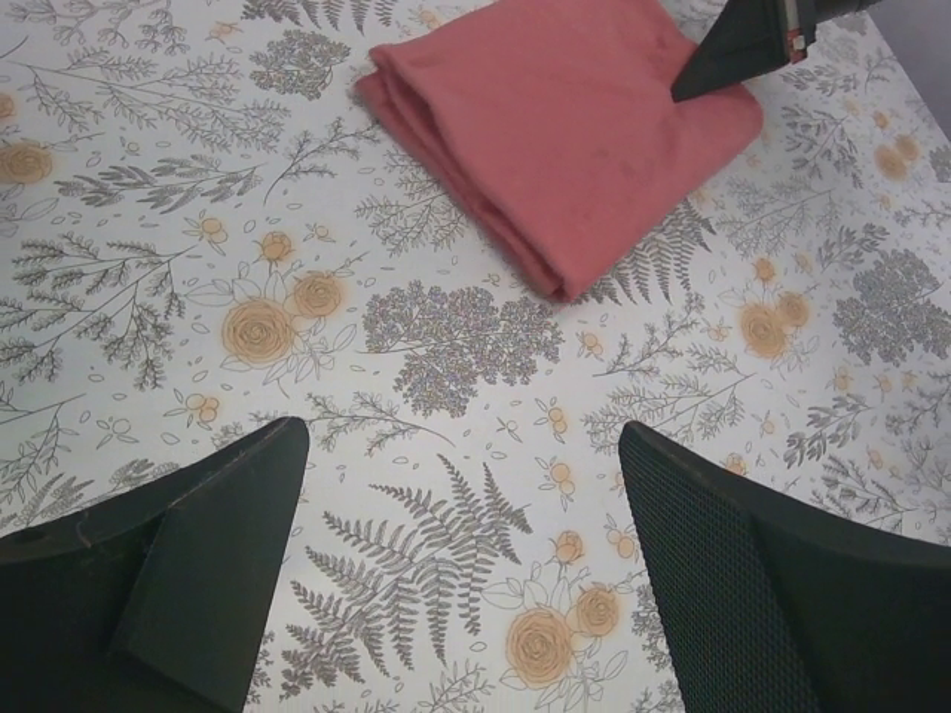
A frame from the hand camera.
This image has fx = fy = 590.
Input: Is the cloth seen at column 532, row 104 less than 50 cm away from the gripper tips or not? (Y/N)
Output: Y.
